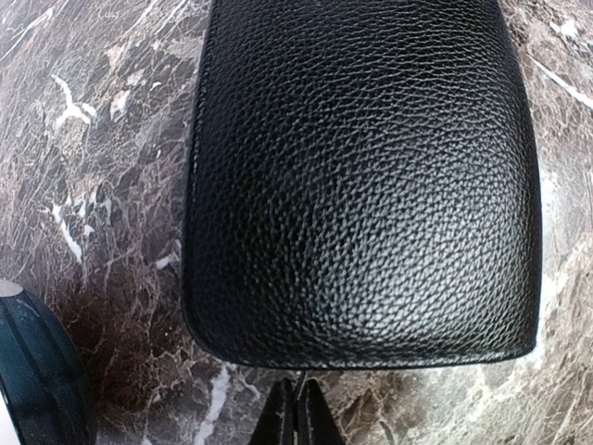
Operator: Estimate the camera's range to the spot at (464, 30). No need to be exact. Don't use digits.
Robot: Nine centimetres
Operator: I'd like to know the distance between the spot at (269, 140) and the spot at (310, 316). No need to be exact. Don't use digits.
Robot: Five centimetres
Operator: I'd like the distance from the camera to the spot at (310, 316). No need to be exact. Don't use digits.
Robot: Nine centimetres
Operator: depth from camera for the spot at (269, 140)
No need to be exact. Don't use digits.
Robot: Ten centimetres
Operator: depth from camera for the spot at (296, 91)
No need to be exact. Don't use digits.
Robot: Nine centimetres
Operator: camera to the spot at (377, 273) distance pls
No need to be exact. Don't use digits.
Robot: Nine centimetres
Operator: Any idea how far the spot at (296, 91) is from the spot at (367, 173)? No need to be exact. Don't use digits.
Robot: Three centimetres
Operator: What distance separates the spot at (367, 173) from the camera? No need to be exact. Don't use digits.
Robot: Nine centimetres
